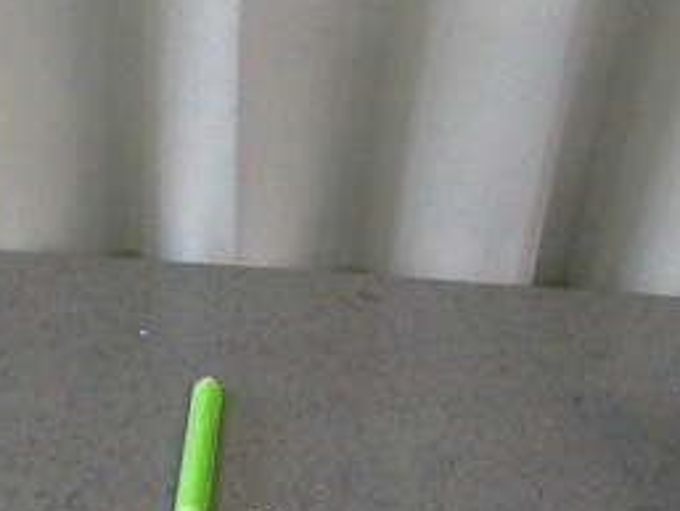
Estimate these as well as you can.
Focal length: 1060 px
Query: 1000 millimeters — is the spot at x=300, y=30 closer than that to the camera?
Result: Yes
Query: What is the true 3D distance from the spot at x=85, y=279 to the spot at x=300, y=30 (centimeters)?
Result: 20.3 centimeters
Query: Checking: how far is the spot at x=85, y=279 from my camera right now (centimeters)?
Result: 65.2 centimeters
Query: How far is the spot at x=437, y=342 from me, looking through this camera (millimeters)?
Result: 629 millimeters
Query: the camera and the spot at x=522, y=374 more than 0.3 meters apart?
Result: Yes
